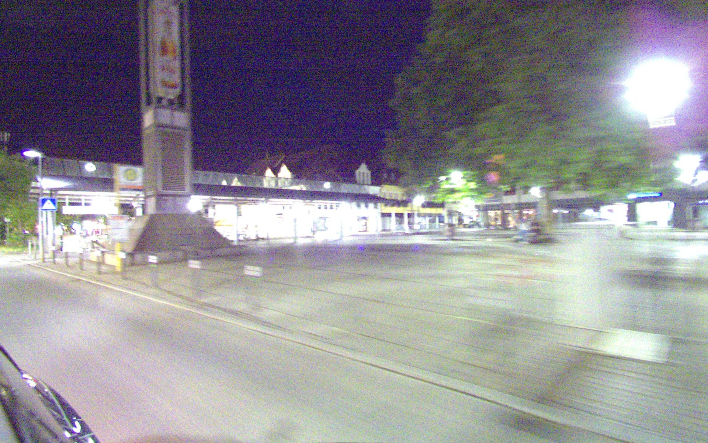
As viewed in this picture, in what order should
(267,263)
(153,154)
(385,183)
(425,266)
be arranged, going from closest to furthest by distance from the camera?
(425,266) < (267,263) < (153,154) < (385,183)

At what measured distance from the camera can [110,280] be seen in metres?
10.9

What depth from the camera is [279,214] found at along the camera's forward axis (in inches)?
2168

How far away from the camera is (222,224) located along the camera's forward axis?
55.1 meters

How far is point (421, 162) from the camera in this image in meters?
19.5

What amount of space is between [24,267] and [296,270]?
44.0 ft

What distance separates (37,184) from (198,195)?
907 centimetres

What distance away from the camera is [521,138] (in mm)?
14565

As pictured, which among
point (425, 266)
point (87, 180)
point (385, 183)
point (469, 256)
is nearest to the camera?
point (425, 266)

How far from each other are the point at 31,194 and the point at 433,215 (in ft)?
184

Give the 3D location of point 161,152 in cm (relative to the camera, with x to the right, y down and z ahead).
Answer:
(-841, -298, 1658)

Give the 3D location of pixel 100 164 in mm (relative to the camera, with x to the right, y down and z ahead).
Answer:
(-15613, -3412, 23173)

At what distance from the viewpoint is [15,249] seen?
85.3 feet

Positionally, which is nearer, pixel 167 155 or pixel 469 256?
pixel 469 256

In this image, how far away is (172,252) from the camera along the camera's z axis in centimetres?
1515

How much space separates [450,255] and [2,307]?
13840 millimetres

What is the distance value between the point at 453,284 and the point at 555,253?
9.46 metres

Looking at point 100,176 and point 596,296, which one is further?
point 100,176

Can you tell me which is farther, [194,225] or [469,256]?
[194,225]

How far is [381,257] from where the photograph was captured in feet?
49.0

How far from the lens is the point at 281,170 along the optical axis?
5403cm

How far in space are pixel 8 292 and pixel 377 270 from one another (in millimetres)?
9515

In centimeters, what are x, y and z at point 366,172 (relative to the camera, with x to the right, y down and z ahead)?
(265, -683, 5419)
